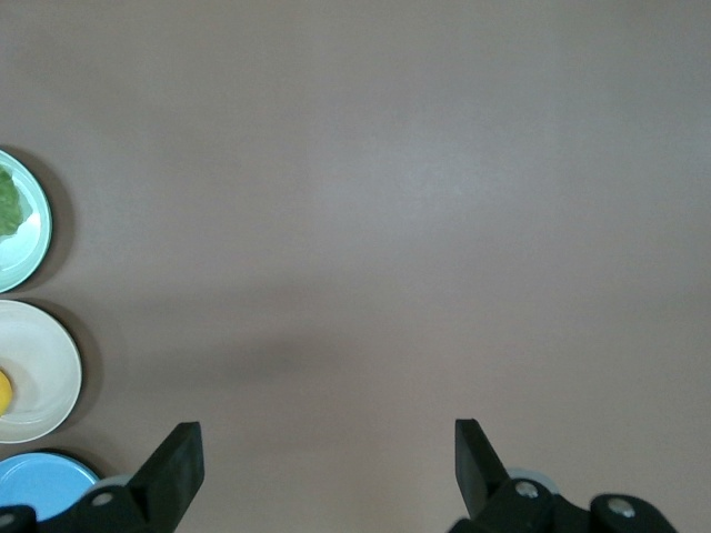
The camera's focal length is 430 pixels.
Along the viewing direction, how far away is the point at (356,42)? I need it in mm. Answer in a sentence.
The z-distance from the camera to the point at (356,42) is 562 millimeters.
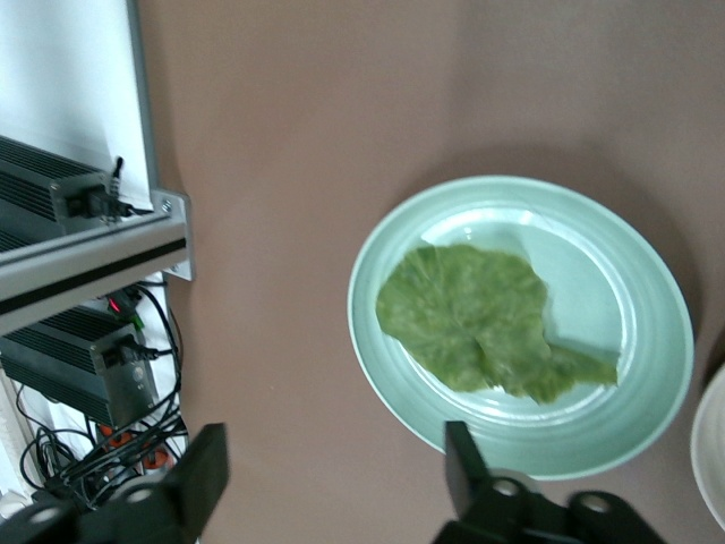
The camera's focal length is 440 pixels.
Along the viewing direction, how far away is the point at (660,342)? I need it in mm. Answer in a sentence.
The z-distance from the camera to the point at (660,342) is 231 millimeters.
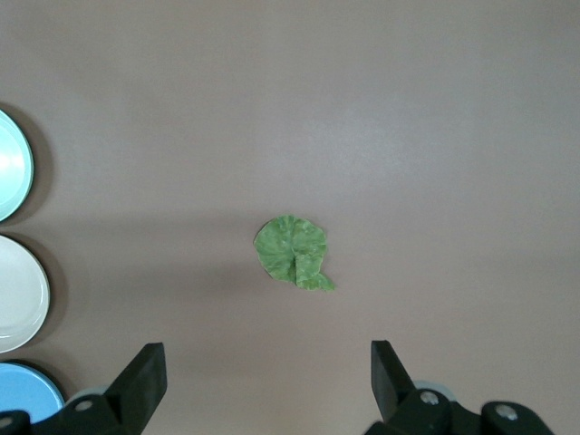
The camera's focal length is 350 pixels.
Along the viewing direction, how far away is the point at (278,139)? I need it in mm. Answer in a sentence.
The z-distance from the camera to the point at (278,139) is 559 millimeters.
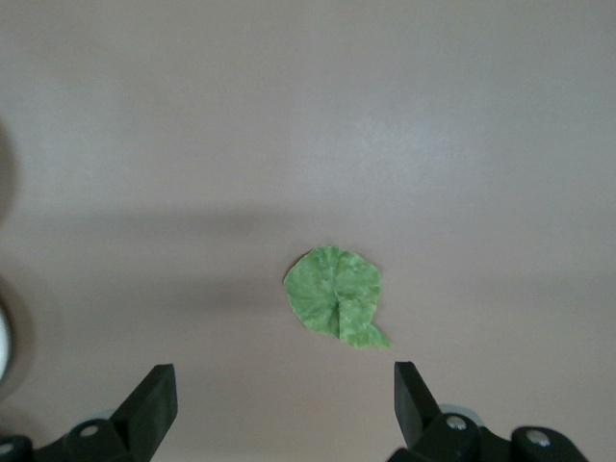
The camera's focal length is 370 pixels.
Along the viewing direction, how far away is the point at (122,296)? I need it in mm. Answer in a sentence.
The z-distance from the camera to the point at (122,296) is 466 millimeters.
